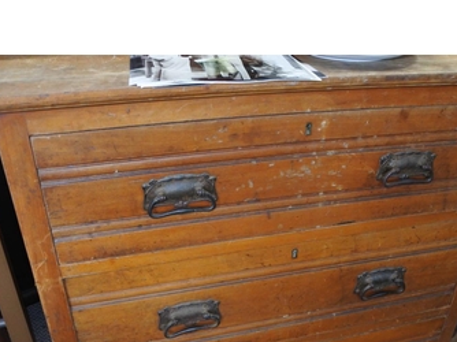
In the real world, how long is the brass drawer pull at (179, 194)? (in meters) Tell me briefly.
0.11 m or so.
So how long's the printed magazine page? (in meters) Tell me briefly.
Maybe 0.30 m.
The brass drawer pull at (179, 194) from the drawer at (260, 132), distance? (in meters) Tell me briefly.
Somewhere around 0.16 m.
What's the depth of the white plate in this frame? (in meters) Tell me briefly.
About 1.30 m from the camera.
